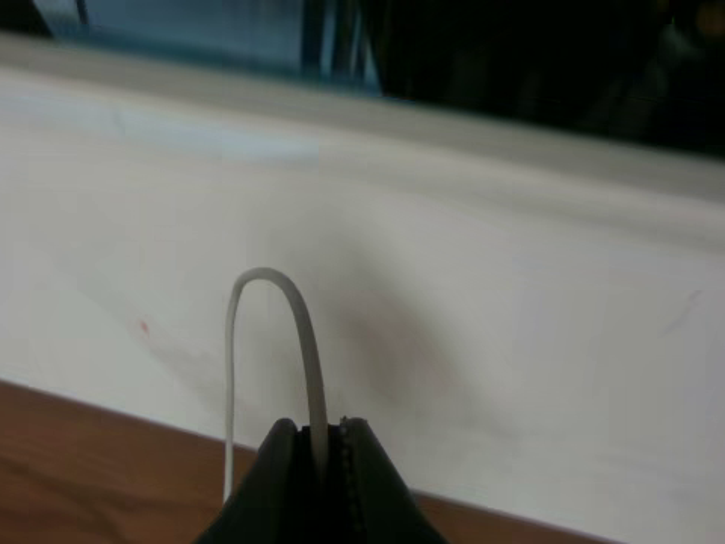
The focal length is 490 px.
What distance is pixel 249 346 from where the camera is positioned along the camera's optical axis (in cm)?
38.7

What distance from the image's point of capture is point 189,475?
18.72 inches

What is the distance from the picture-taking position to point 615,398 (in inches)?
13.88

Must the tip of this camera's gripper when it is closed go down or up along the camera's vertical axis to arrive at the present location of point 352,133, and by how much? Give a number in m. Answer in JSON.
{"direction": "up", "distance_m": 0.109}

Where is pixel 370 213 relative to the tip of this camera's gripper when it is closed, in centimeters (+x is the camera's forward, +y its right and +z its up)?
(19.5, 1.3, 6.8)

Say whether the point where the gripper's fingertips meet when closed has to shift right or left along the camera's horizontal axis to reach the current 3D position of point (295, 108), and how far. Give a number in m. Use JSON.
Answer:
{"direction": "left", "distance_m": 0.029}

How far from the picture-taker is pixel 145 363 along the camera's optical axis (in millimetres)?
433

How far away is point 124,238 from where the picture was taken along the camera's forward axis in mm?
335

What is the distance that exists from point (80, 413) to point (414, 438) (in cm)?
35.7

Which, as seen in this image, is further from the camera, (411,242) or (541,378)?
(541,378)

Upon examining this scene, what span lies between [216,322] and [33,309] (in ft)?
0.595

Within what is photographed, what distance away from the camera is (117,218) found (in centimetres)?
32.4

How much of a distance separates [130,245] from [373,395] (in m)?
0.219

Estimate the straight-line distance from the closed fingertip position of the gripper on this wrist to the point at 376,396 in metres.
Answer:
0.310

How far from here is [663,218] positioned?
27.0 cm

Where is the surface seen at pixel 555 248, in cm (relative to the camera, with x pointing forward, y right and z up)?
(28.6, 10.8, 1.3)

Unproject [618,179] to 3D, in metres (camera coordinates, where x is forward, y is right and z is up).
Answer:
(0.271, 0.135, 0.049)

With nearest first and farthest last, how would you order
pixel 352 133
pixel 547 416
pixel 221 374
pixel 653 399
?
pixel 352 133 < pixel 653 399 < pixel 547 416 < pixel 221 374

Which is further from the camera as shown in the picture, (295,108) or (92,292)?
(92,292)

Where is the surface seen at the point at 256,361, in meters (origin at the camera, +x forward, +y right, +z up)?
(0.397, -0.088, -0.074)

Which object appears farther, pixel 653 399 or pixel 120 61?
pixel 653 399

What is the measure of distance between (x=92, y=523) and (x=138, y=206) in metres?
0.316

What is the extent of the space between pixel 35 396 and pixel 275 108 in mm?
452

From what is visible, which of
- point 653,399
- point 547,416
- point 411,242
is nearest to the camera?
point 411,242

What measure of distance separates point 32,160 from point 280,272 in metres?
0.178

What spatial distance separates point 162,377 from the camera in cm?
44.3

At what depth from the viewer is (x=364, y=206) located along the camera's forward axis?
0.287 meters
